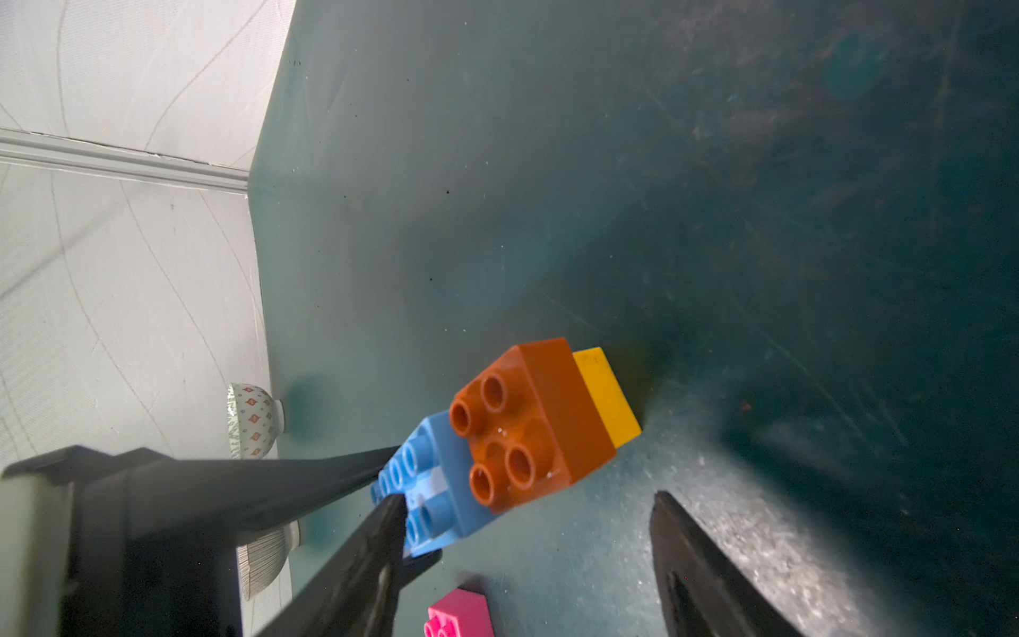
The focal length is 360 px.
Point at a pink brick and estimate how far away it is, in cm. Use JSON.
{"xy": [460, 612], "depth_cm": 18.3}
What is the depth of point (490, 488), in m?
0.09
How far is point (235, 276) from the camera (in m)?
0.69
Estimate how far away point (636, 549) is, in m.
0.13
